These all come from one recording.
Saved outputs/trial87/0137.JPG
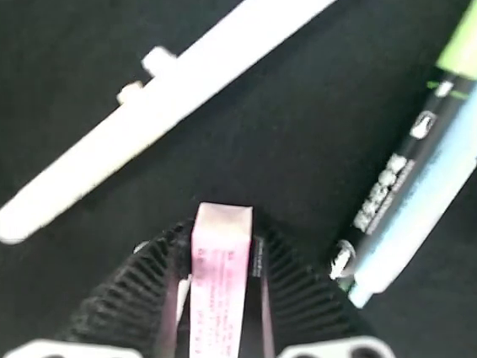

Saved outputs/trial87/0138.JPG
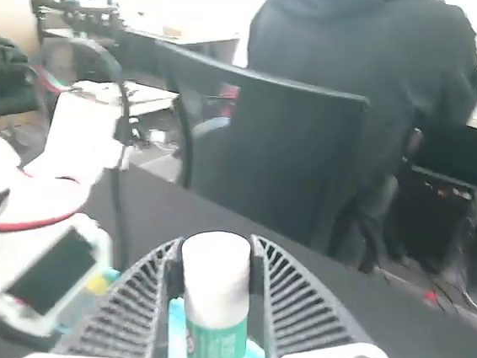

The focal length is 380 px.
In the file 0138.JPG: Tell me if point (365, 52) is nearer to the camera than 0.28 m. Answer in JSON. {"answer": false}
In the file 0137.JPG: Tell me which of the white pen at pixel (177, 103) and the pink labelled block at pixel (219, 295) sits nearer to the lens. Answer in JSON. {"answer": "white pen"}
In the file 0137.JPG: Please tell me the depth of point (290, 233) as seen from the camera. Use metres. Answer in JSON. {"answer_m": 0.125}
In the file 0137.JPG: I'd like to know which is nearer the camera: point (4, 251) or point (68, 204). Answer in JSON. {"answer": "point (68, 204)"}
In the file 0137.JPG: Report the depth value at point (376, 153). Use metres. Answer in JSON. {"answer_m": 0.110}
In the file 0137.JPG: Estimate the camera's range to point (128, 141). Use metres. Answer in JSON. {"answer_m": 0.104}
